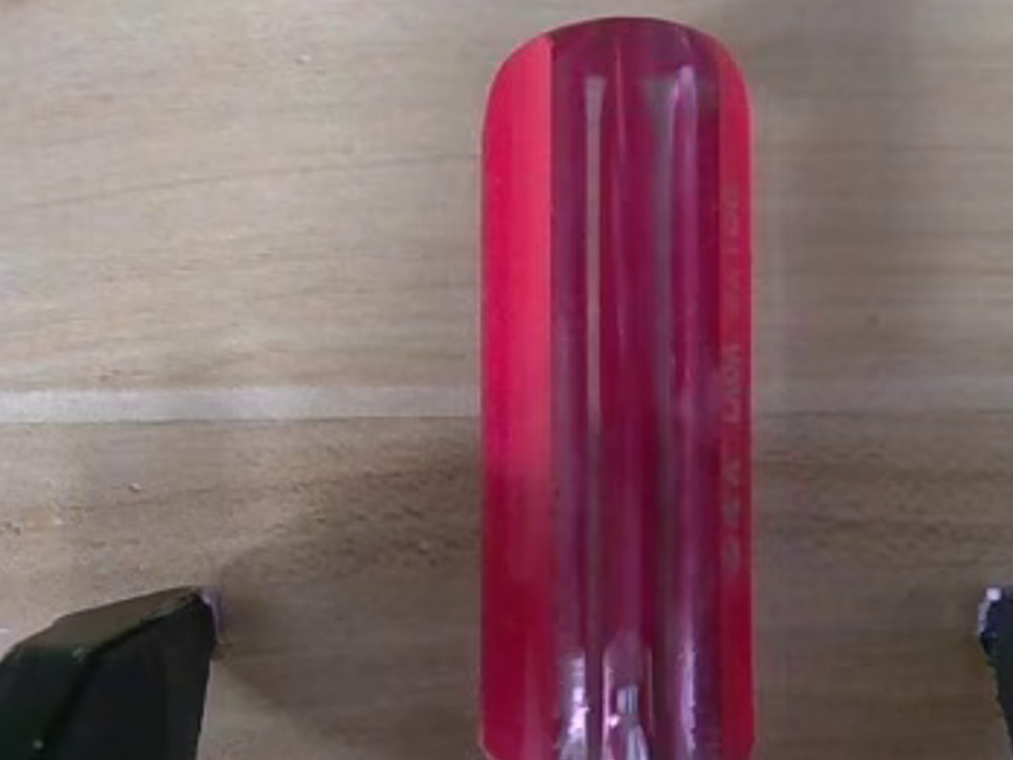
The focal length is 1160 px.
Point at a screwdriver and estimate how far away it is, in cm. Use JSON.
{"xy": [615, 583], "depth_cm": 8.9}
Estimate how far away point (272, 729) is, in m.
0.106
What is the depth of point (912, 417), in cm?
10.8
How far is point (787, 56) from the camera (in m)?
0.110
